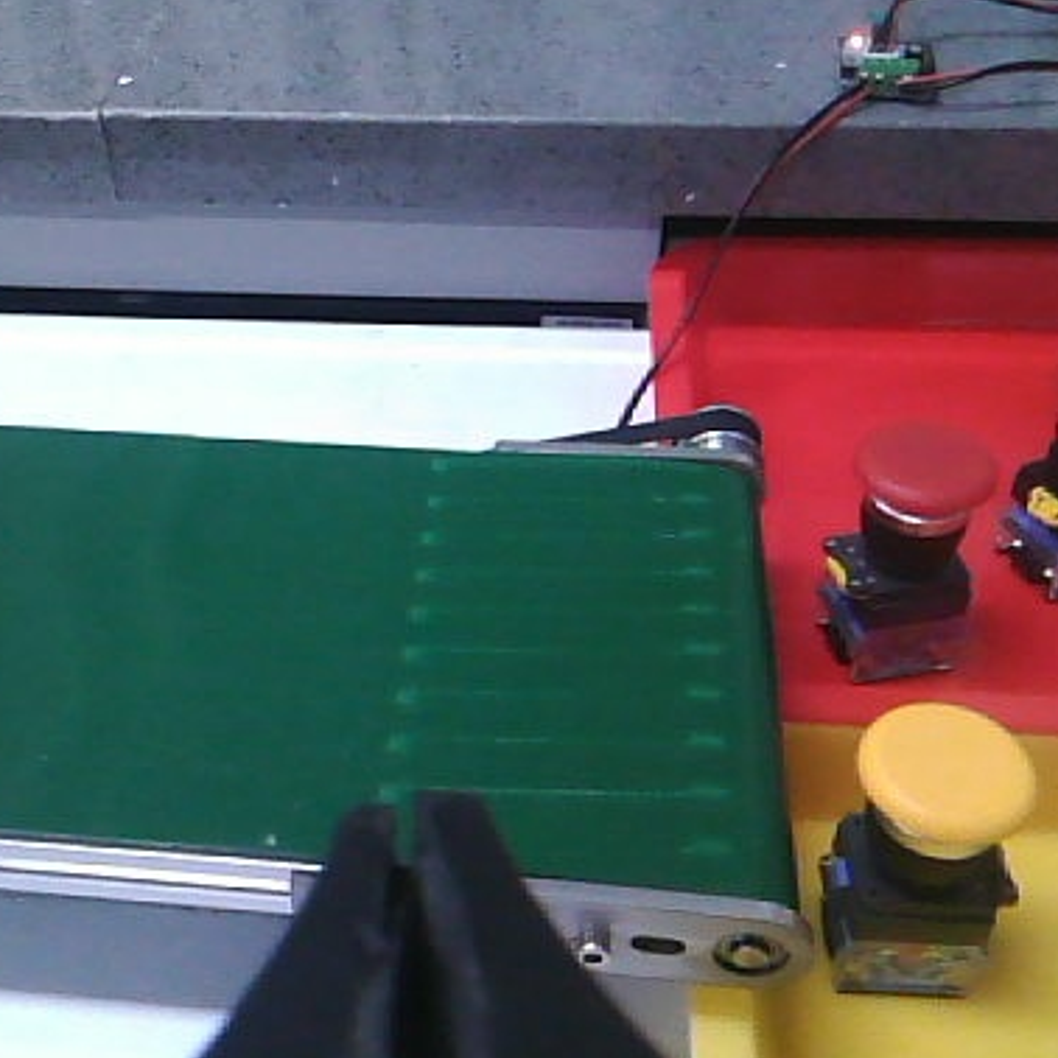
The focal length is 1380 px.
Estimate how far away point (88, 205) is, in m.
0.57
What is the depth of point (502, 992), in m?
0.08
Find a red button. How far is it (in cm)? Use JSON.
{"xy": [925, 468], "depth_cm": 38.8}
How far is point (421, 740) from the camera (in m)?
0.34
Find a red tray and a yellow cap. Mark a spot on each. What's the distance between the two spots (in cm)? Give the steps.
Red tray: at (838, 340), depth ≈ 57.0 cm
Yellow cap: at (944, 773), depth ≈ 31.2 cm
Gap in the image plane ≈ 14.6 cm
Depth gap = 57.0 - 31.2 = 25.8 cm
Straight-line distance = √(gap in the image plane² + depth gap²) = √(14.6² + 25.8²) = 29.6 cm
